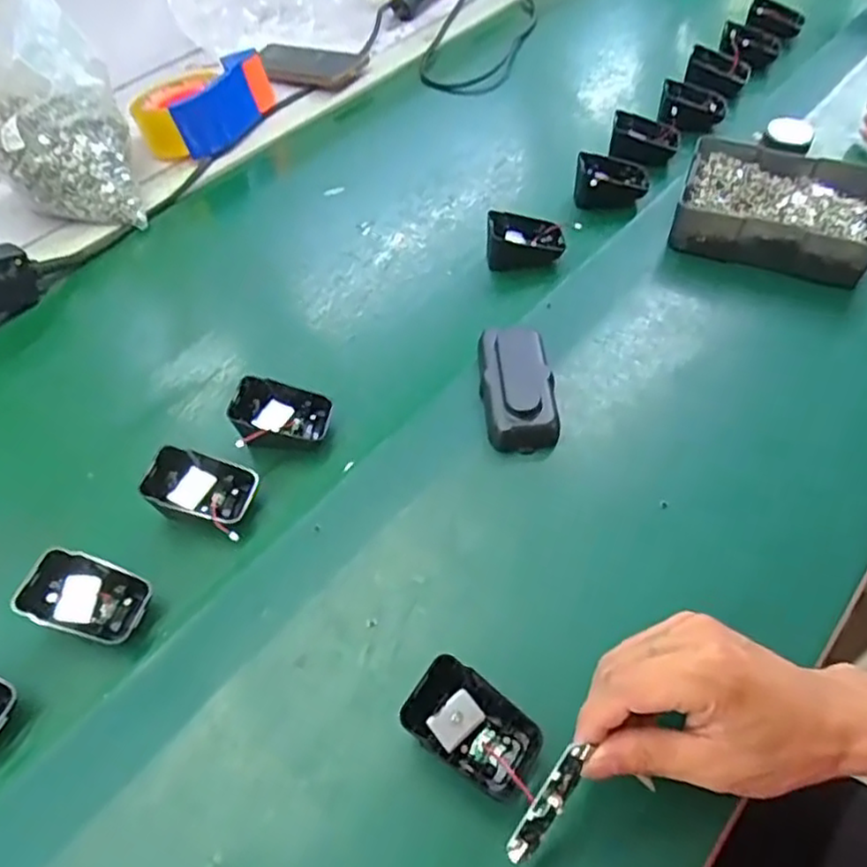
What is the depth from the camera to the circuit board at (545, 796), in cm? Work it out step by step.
Edges: (587, 743), (511, 863)
Physical size across the line of sight ~ 6.6 cm
Size in pixels = sqrt((587 - 511)**2 + (863 - 743)**2) = 142 px
Focal length ~ 680 px
Distance from the camera = focal length * physical size / size in pixels = 680 * 6.6 / 142 = 31.6 cm
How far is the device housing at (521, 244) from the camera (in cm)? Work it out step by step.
Edges: (486, 241), (565, 241)
Physical size across the line of sight ~ 6.9 cm
Size in pixels = 565 - 486 = 79 px
Distance from the camera = focal length * physical size / size in pixels = 680 * 6.9 / 79 = 59.4 cm
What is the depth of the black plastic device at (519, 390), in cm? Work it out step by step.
Edges: (508, 327), (526, 453)
Physical size across the line of sight ~ 9.4 cm
Size in pixels = sqrt((526 - 508)**2 + (453 - 327)**2) = 127 px
Distance from the camera = focal length * physical size / size in pixels = 680 * 9.4 / 127 = 50.3 cm
